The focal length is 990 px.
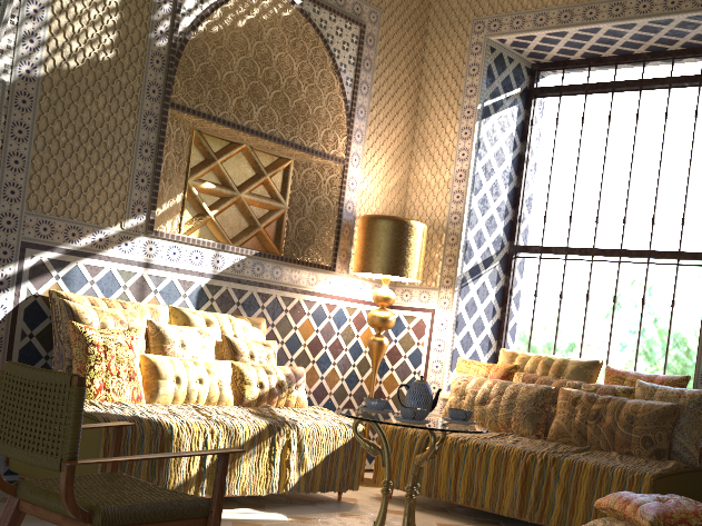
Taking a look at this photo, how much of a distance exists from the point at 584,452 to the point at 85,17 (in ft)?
18.2

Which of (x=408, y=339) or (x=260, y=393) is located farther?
(x=408, y=339)

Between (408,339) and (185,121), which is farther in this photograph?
(408,339)

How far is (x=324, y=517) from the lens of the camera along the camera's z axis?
26.3 feet

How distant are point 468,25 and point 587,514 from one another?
5765 mm

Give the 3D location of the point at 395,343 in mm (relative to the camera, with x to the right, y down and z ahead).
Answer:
(511, 920, 11248)

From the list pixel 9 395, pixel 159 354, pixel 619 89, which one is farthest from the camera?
pixel 619 89

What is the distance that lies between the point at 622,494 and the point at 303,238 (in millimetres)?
4696

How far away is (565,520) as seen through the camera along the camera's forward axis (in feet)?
26.5

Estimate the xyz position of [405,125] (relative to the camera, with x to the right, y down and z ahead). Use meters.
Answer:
(0.63, -1.56, 11.37)

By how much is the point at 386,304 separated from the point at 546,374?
1.86 meters

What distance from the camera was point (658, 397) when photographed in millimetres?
8593

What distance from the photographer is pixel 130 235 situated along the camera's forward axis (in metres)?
8.63

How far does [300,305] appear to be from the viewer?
33.6 ft

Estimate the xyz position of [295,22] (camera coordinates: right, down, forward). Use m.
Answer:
(-0.55, -2.37, 10.00)

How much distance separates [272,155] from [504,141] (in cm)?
281

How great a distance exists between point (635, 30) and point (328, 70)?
10.4 feet

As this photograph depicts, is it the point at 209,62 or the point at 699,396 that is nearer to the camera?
the point at 699,396

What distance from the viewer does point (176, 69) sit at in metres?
8.93

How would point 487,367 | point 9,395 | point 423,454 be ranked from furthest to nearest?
point 487,367 > point 423,454 > point 9,395

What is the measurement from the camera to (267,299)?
389 inches

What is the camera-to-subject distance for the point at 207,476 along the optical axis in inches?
300

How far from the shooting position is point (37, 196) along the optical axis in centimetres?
797
